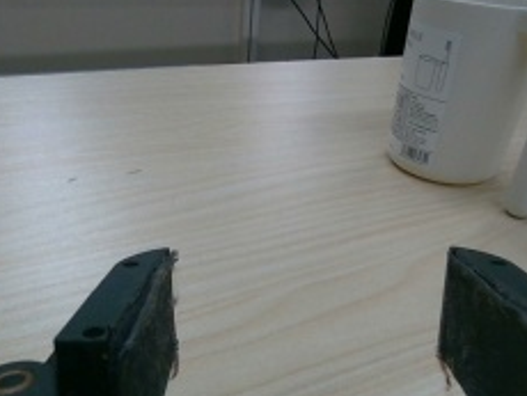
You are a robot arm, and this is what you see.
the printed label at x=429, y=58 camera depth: 261 millimetres
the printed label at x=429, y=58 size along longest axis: 71 millimetres
